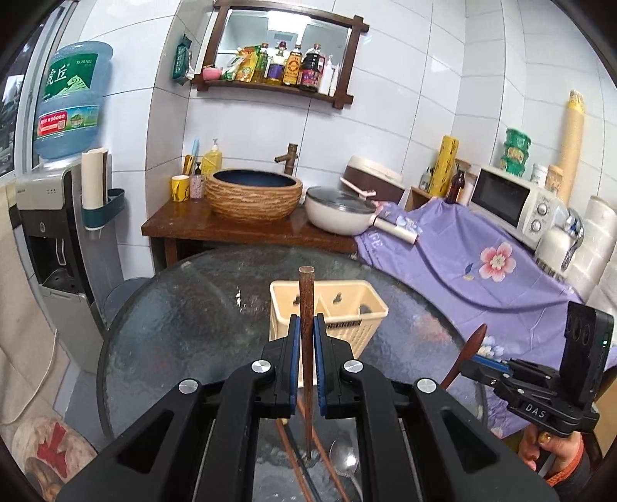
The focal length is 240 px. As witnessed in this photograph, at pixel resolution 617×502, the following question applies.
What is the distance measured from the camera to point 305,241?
81.2 centimetres

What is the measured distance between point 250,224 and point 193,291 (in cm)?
40.1

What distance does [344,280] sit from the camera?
63.4cm

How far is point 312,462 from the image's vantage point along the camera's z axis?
22.5cm

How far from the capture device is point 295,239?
31.64 inches

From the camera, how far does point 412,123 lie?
1.08 metres

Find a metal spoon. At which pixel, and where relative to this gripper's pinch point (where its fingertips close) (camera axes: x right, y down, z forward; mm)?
(343,459), offset (45, 218, 88)

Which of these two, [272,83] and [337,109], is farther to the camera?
[337,109]

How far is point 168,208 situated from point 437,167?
1.35m

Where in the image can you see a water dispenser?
(50, 239)

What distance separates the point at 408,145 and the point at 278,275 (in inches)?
43.31

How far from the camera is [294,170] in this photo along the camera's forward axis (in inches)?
44.72

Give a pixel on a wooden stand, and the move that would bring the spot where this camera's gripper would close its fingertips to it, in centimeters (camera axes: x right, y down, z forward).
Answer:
(231, 228), offset (-26.1, -14.2, 64.5)

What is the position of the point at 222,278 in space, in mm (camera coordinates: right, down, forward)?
(-203, 43, 534)

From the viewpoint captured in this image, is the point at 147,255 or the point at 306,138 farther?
the point at 306,138

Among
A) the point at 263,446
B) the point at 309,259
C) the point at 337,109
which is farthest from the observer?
the point at 337,109

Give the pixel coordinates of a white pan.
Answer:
(339, 212)

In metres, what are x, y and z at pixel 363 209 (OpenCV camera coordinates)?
(0.199, -0.181, 0.829)

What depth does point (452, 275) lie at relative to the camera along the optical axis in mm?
785

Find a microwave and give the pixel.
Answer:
(508,200)

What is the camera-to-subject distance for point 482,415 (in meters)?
0.29

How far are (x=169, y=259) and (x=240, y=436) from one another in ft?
2.92

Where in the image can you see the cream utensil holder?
[347, 313]
